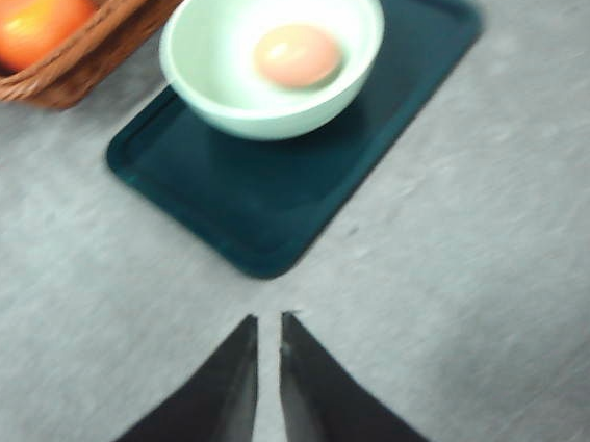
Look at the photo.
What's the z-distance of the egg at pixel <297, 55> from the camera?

The depth is 309 millimeters.

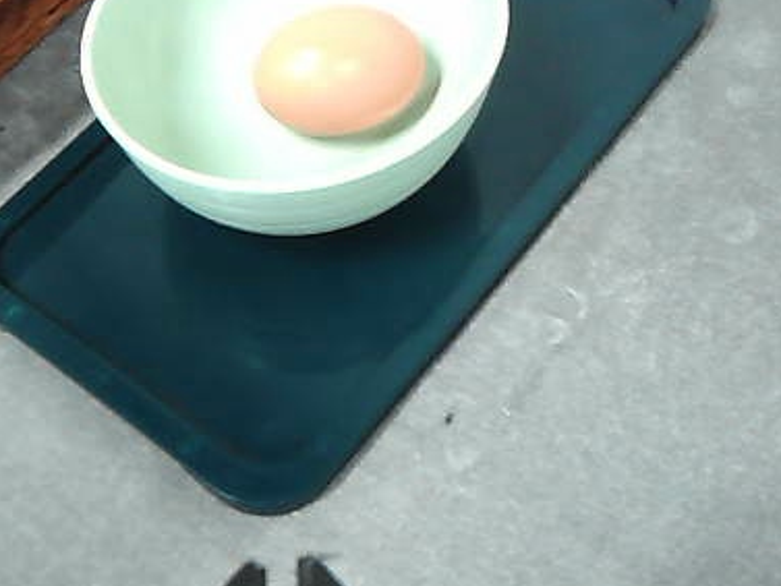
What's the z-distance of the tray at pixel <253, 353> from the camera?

The depth is 310 millimeters.

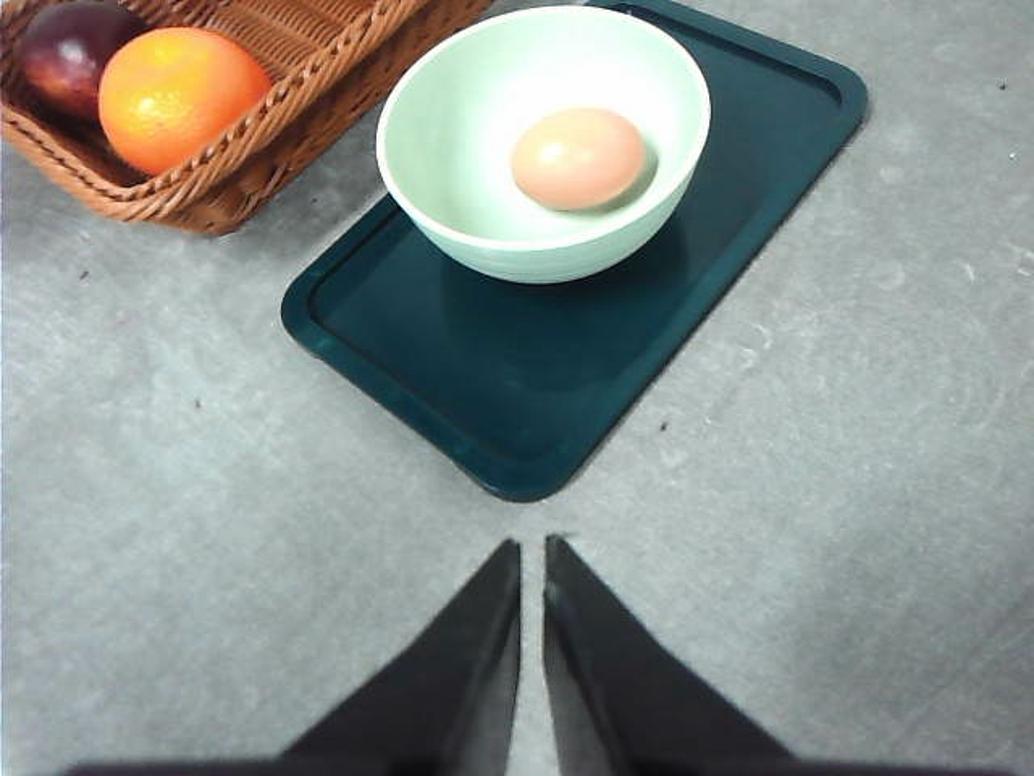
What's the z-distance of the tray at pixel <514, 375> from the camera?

The depth is 310 millimeters.

